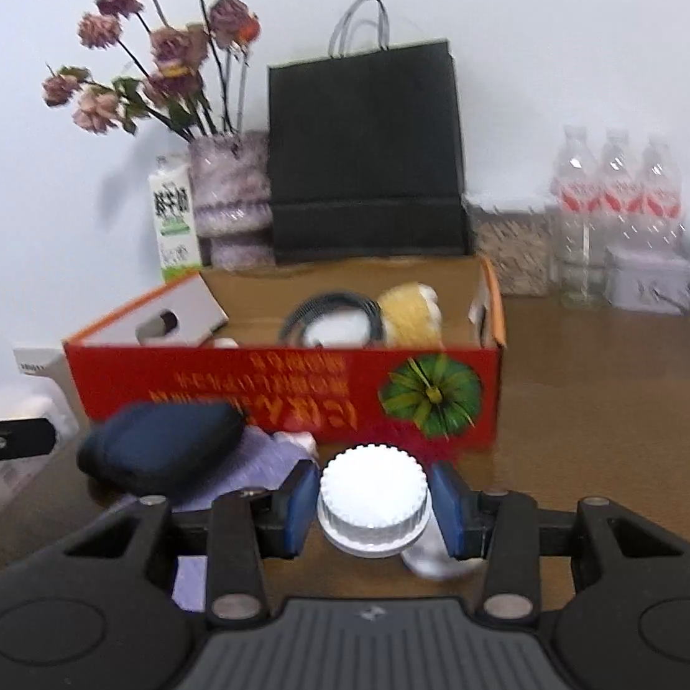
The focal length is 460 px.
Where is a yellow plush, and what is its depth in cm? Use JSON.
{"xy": [411, 311], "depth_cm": 36.2}
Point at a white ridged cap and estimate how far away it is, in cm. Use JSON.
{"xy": [372, 492], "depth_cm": 13.7}
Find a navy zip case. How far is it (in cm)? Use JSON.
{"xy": [163, 448], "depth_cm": 21.2}
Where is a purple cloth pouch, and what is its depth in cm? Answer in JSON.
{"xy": [256, 460], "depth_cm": 24.9}
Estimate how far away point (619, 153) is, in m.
0.529
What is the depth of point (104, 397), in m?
0.324
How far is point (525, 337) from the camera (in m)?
0.445
